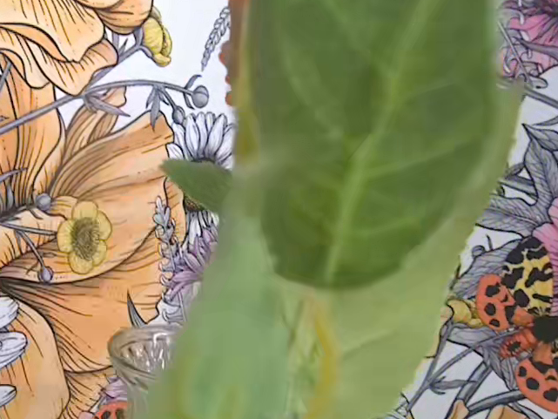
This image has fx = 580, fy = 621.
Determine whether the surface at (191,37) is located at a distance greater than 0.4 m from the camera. yes
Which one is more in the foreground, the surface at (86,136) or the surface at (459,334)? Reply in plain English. Weighing the surface at (86,136) against the surface at (459,334) for camera distance, the nearer is the surface at (86,136).
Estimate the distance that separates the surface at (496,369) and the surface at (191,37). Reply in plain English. Straight-line distance, the surface at (496,369) to the surface at (191,37): 0.440 m.
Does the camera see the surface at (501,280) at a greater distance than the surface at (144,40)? yes
